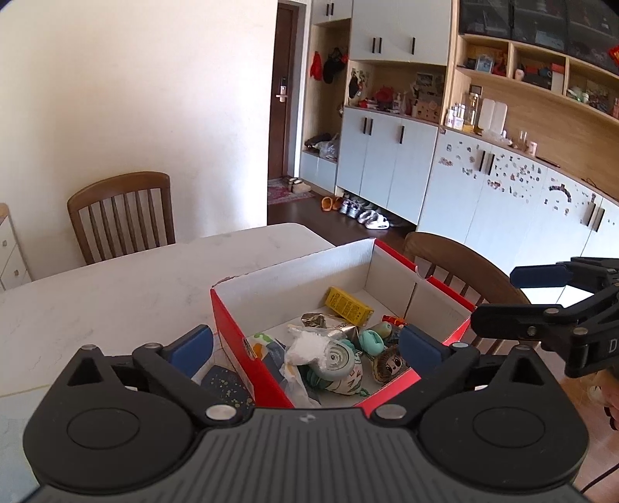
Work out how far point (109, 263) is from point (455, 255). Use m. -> 0.813
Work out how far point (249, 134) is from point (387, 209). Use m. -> 1.484
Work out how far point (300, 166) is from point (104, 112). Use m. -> 2.526
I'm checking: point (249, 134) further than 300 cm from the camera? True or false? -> false
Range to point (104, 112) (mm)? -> 826
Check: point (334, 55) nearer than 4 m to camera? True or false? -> true
